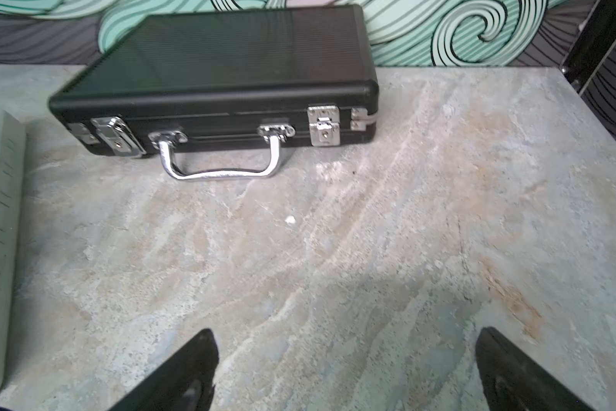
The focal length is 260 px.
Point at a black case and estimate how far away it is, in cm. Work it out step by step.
Position in the image: (209, 75)
Edges: (59, 90), (375, 72)
Size in the image = √((375 − 59)² + (90 − 72)²) = 317 px
Real size ≈ 28.8 cm
Depth = focal length × real size ÷ size in the image = 260 × 28.8 ÷ 317 = 23.6 cm
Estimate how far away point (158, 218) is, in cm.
22.8
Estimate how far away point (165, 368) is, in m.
0.074
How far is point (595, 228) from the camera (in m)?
0.214
